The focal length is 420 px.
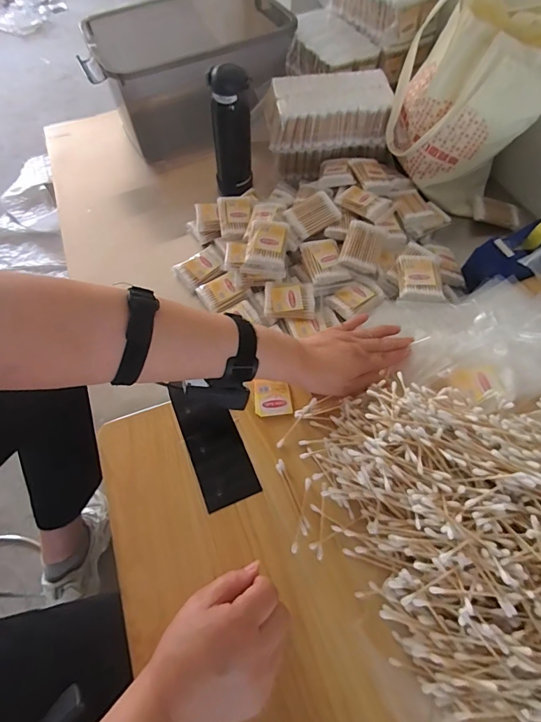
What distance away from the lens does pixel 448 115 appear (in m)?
0.595

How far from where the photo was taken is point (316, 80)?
685mm

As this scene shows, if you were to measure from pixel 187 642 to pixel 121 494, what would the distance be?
16.3 centimetres

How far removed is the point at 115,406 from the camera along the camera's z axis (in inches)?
21.96

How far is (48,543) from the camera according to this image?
75.3 cm

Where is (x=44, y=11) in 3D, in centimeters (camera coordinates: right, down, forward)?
(-119.5, -184.5, 190.7)

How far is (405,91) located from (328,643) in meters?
0.723

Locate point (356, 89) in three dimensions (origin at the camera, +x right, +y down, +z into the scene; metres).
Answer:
(0.145, -0.469, 0.673)

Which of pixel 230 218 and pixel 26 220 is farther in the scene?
pixel 26 220

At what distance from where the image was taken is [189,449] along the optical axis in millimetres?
492

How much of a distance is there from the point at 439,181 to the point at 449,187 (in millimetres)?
25

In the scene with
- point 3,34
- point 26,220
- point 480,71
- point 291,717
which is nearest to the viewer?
point 291,717

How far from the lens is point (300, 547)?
1.474ft

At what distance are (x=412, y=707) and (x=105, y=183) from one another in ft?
2.971

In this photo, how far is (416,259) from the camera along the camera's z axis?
0.611 m

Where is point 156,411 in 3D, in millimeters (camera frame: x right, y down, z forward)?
(-138, 54, 507)

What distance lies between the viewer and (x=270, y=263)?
608 millimetres

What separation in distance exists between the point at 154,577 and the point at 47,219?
122.9 cm

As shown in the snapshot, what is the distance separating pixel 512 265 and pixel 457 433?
0.288m

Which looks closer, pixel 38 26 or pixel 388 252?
pixel 388 252

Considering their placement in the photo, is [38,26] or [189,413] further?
[38,26]

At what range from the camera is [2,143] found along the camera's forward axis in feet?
4.957

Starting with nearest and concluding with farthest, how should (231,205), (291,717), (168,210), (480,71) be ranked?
(291,717) < (480,71) < (231,205) < (168,210)
